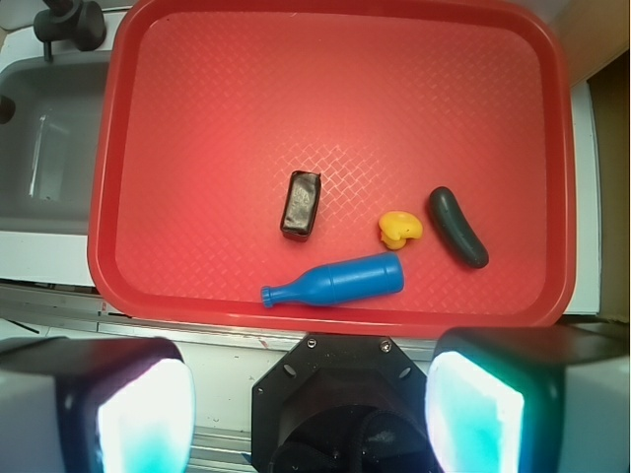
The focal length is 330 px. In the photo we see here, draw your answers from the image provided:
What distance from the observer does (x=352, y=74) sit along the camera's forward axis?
0.967 feet

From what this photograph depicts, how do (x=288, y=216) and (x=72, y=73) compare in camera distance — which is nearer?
(x=288, y=216)

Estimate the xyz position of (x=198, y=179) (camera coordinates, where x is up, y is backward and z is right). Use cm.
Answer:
(5.6, -29.3, -9.1)

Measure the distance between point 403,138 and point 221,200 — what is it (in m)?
0.172

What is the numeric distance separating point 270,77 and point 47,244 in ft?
0.869

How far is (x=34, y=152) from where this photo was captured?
30.5 cm

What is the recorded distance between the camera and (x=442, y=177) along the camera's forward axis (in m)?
0.285

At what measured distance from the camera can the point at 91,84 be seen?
1.006ft

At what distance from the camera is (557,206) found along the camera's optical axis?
0.272m

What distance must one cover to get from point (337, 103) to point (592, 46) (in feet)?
0.735

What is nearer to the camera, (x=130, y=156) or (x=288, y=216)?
(x=288, y=216)

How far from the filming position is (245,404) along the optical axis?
27.6 cm

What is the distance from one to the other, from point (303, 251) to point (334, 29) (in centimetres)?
21.3

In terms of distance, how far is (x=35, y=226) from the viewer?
0.299 metres

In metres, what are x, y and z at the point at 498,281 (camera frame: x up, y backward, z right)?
(-0.035, -0.276, 0.173)

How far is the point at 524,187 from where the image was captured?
0.281 meters

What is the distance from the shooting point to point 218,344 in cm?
28.0

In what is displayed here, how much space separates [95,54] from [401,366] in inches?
16.20

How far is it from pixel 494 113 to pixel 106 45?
0.383m

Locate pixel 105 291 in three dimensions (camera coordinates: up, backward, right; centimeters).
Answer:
(-4.3, -27.4, -16.8)

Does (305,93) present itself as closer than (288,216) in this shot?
No
